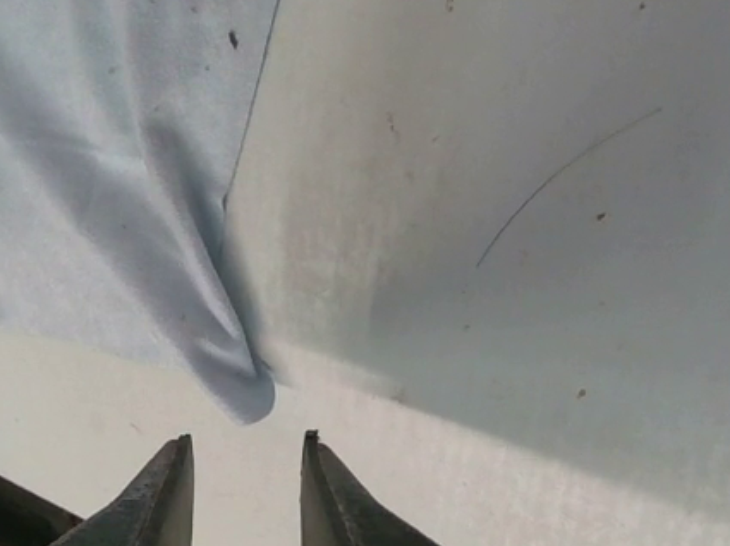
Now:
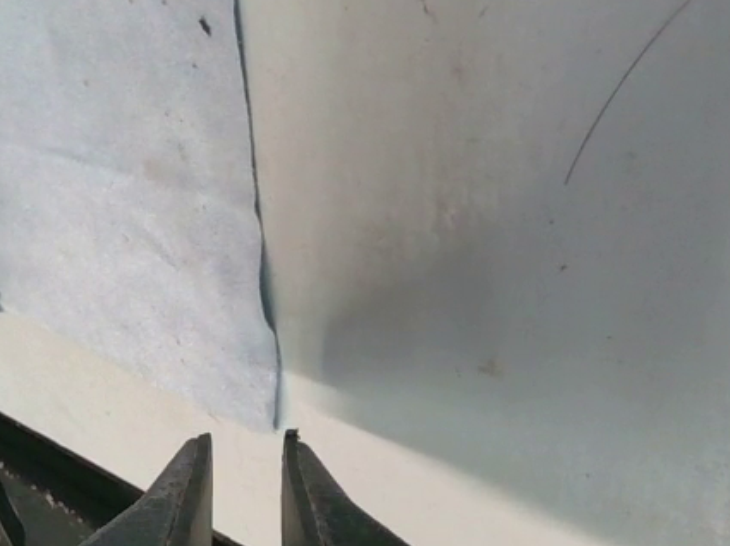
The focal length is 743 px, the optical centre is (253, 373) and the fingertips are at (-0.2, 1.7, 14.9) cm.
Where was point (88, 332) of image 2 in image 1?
[43, 326]
